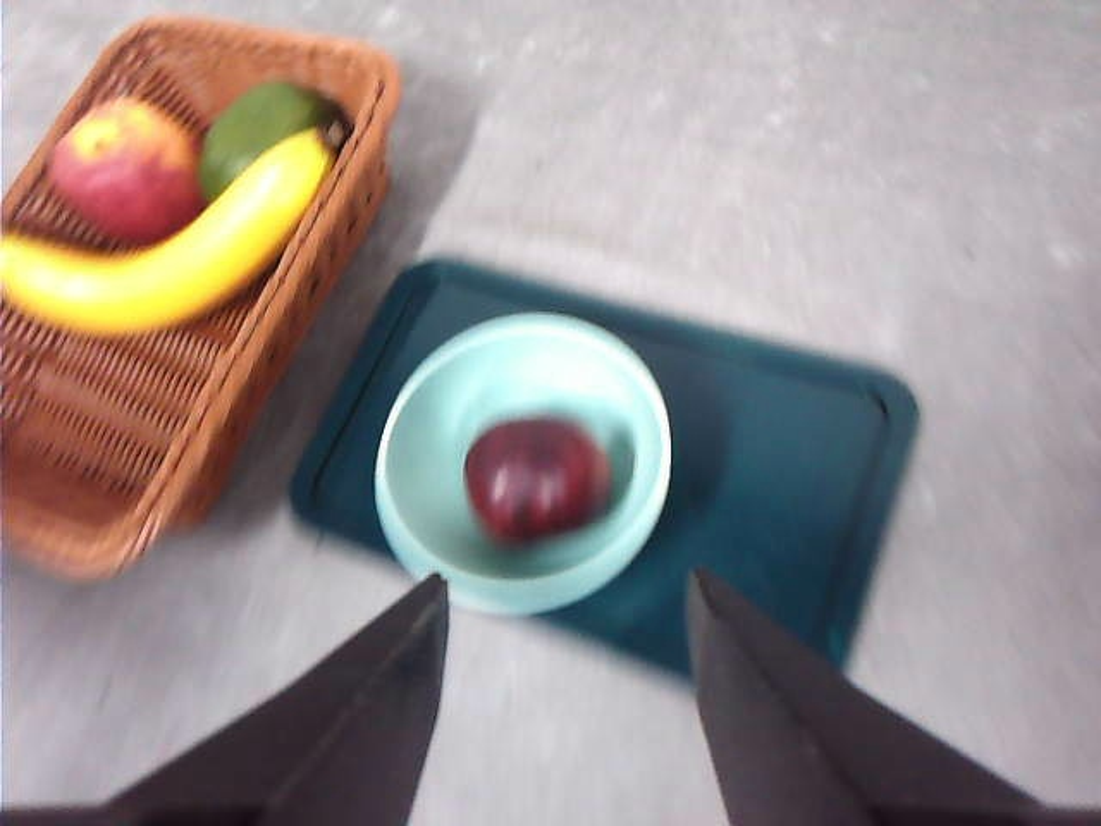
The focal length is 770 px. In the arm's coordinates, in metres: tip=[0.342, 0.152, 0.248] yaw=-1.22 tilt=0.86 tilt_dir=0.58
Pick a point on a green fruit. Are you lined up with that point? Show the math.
Green fruit: at (260, 126)
Spot straight below the gripper: (699, 718)
Gap right in the picture: about -0.194 m
Gap up in the picture: about 0.275 m
Picture right, in the arm's axes = (cos(yaw), sin(yaw)) = (cos(-1.22), sin(-1.22)) = (0.344, -0.939)
Picture up, in the arm's axes = (-sin(yaw), cos(yaw)) = (0.939, 0.344)
Move = gap right * picture right + gap up * picture up = -0.194 * (0.344, -0.939) + 0.275 * (0.939, 0.344) = (0.191, 0.277) m
Target = tip + move = (0.342, 0.152) + (0.191, 0.277) = (0.533, 0.429) m
Distance to move = sqrt(0.191^2 + 0.277^2) = 0.336 m
Lined up (within 0.02 m)? 0.336 >= 0.02, so no
